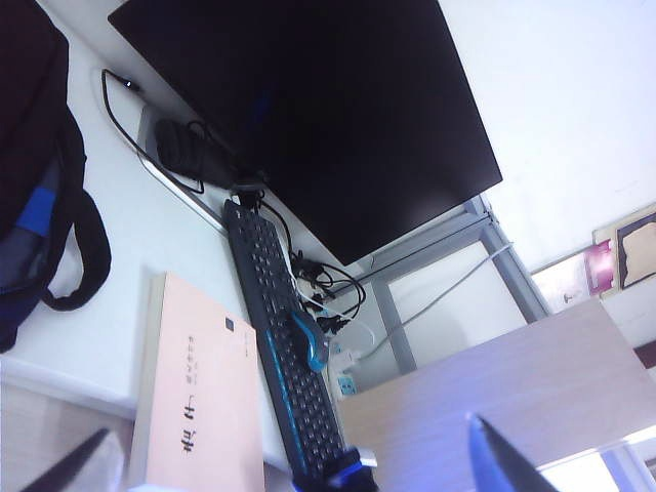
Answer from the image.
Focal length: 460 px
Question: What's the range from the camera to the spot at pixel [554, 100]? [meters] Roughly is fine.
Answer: 0.88 meters

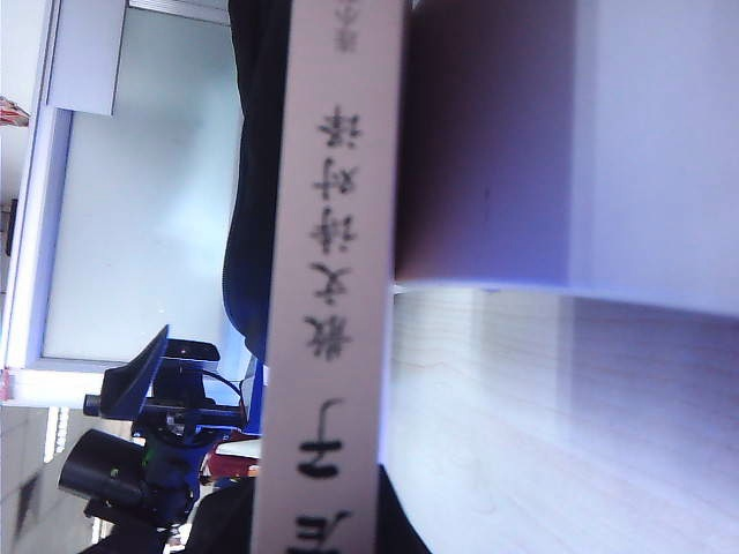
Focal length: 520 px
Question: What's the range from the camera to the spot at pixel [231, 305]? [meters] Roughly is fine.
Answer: 0.36 meters

